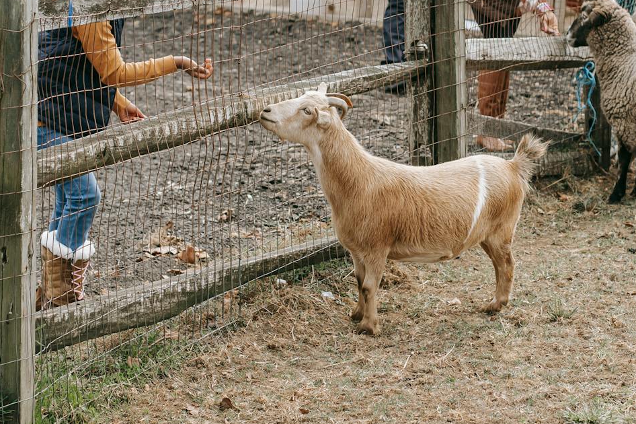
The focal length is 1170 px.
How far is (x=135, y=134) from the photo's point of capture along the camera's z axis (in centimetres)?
427

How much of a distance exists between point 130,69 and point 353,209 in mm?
1079

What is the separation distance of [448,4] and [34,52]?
2.51 m

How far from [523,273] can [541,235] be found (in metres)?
0.66

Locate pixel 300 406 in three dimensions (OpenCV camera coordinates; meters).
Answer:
(-0.06, 0.70, 4.33)

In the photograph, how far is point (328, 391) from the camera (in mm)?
4464

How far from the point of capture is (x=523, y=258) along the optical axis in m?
5.85

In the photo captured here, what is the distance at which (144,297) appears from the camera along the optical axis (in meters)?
4.47

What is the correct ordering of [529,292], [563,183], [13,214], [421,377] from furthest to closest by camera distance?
[563,183] → [529,292] → [421,377] → [13,214]

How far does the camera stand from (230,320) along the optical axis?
497 centimetres

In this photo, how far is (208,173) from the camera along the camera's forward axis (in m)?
6.93

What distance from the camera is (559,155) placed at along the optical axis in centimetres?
718

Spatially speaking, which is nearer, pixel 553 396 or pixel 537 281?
pixel 553 396

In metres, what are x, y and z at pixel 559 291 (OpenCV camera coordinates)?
(1.13, 0.37, 5.43)

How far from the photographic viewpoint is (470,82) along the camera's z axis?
6301 millimetres

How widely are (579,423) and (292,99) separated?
1671 mm

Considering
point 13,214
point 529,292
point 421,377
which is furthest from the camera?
point 529,292

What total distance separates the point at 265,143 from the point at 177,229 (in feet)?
6.03

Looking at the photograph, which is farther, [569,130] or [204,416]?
[569,130]

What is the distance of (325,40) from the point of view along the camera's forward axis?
11.4 metres

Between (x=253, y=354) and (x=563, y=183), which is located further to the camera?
(x=563, y=183)

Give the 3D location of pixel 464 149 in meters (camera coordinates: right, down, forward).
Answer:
(0.76, -0.32, 6.03)

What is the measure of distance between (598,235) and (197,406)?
2776mm
